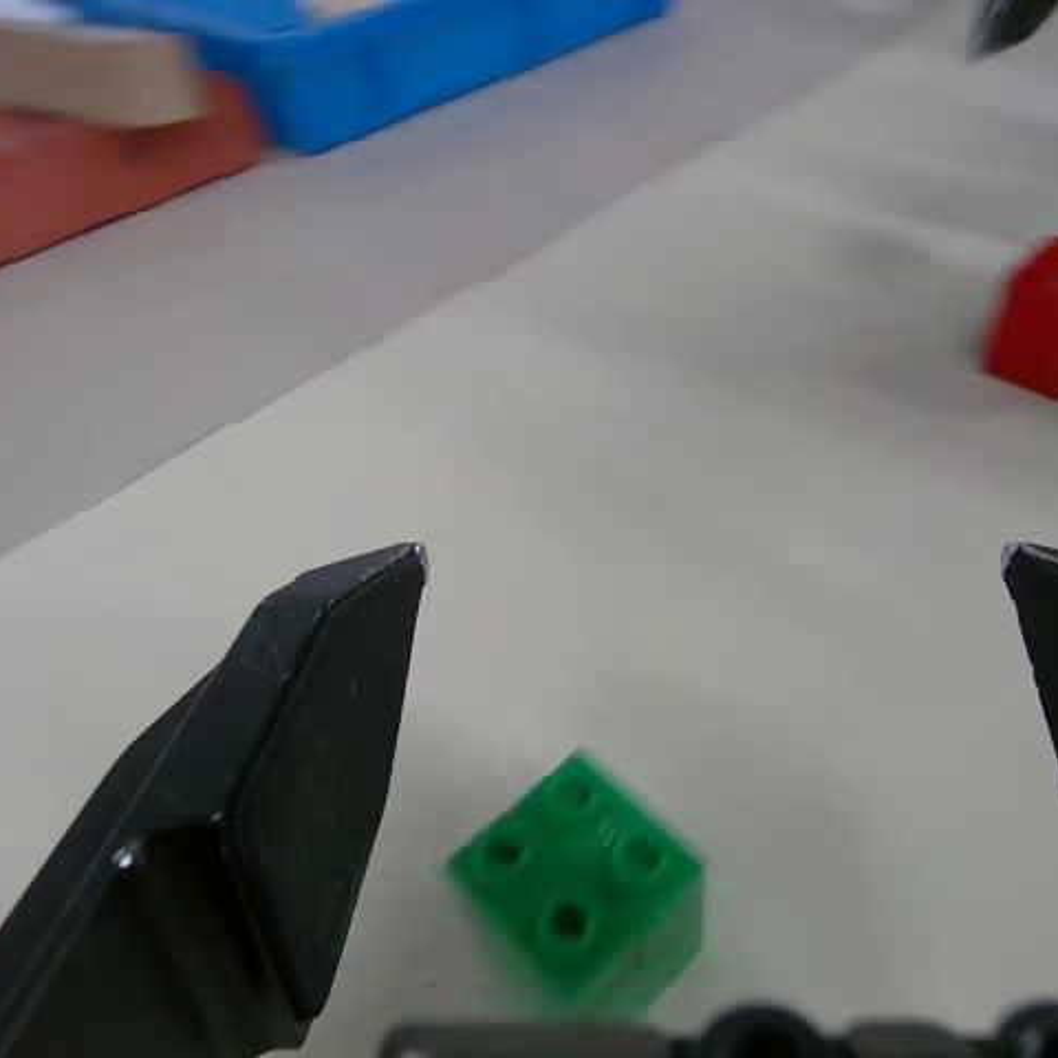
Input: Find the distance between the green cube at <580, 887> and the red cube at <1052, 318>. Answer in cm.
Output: 22.4 centimetres.
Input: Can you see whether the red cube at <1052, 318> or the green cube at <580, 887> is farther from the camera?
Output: The red cube.
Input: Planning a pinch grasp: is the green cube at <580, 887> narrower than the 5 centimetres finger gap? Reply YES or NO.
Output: YES.
